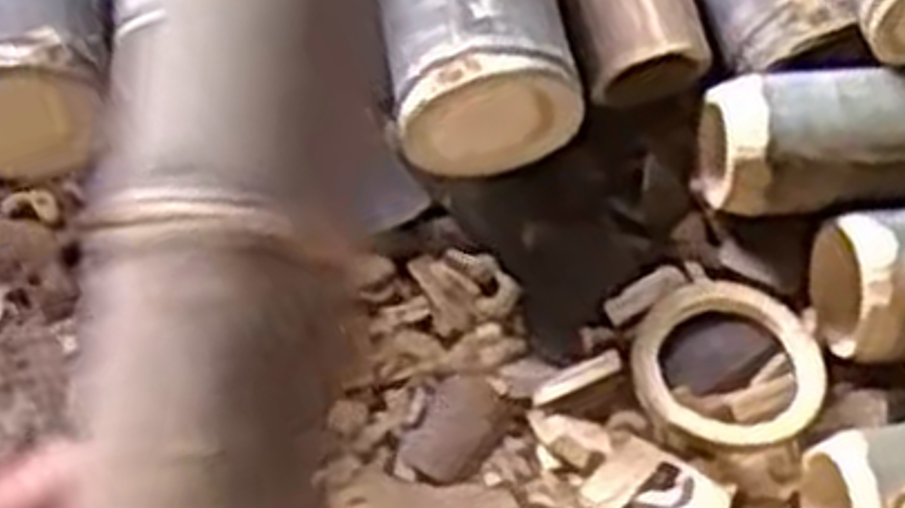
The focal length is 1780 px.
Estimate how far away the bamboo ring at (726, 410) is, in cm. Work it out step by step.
Edges: (630, 369), (827, 369)
Real span ≈ 8.3 cm
Span in the image = 827 − 630 = 197 px
Distance from the camera = focal length × real span ÷ span in the image = 1780 × 8.3 ÷ 197 = 75.0 cm
